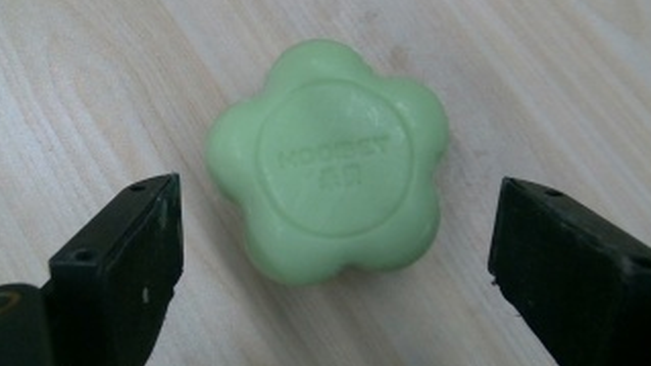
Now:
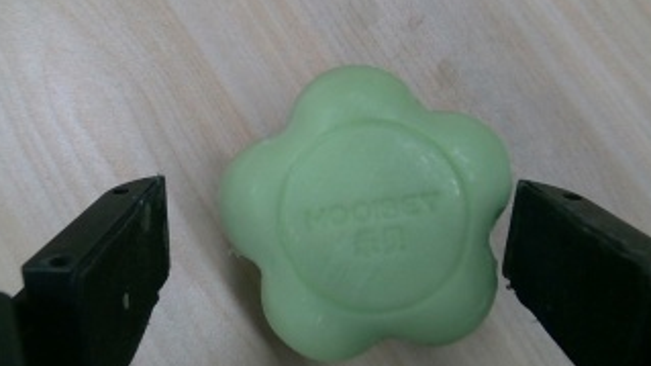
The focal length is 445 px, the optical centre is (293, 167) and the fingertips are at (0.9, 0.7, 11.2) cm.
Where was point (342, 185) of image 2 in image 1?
[309, 131]
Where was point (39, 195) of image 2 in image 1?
[51, 181]
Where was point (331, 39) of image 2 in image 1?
[300, 29]
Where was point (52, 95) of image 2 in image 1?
[56, 78]
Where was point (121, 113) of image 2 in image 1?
[118, 93]
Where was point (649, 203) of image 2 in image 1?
[572, 164]
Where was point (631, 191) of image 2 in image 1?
[556, 154]
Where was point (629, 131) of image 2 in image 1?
[551, 105]
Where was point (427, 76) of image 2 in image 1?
[382, 60]
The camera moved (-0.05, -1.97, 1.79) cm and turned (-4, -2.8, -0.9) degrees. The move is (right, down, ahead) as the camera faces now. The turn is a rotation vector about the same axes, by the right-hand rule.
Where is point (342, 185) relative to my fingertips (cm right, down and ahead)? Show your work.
Same point in image 1: (309, 131)
Lens distortion: small
With the camera's turn undone = (309, 131) rotated by (4, 2.8, 0.9) degrees = (332, 100)
Disparity in y = 100 - 185 = -85 px
Pixels from centre = 100 - 167 = -67 px
Depth = (focal length * move down - pixels from centre * move ahead) / disparity = (445 * (-1.97) - (-67) * 1.79) / (-85) = (-876.65 - (-119.93)) / (-85) = -756.72 / (-85) = 8.9 cm
Right of the camera = (x - centre x) * depth / focal length = (342 - 293) * 8.9 / 445 = 1.0 cm
Down from the camera = (y - centre y) * depth / focal length = (185 - 167) * 8.9 / 445 = 0.4 cm
From the fingertips = (right, down, depth) - fingertips = (1.0, 0.4, 8.9) - (0.9, 0.7, 11.2) = (0.1, -0.3, -2.3) cm
Is that point where the fingertips would close? maybe
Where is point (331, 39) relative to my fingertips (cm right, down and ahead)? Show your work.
Same point in image 1: (300, 29)
Lens distortion: small
With the camera's turn undone = (300, 29) rotated by (4, 2.8, 0.9) degrees = (325, -6)
Disparity in y = -6 - 39 = -45 px
Pixels from centre = -6 - 167 = -173 px
Depth = (focal length * move down - pixels from centre * move ahead) / disparity = (445 * (-1.97) - (-173) * 1.79) / (-45) = (-876.65 - (-309.67)) / (-45) = -566.98 / (-45) = 12.6 cm
Right of the camera = (x - centre x) * depth / focal length = (331 - 293) * 12.6 / 445 = 1.1 cm
Down from the camera = (y - centre y) * depth / focal length = (39 - 167) * 12.6 / 445 = -3.6 cm
From the fingertips = (right, down, depth) - fingertips = (1.1, -3.6, 12.6) - (0.9, 0.7, 11.2) = (0.2, -4.3, 1.4) cm
Is that point where the fingertips would close? no
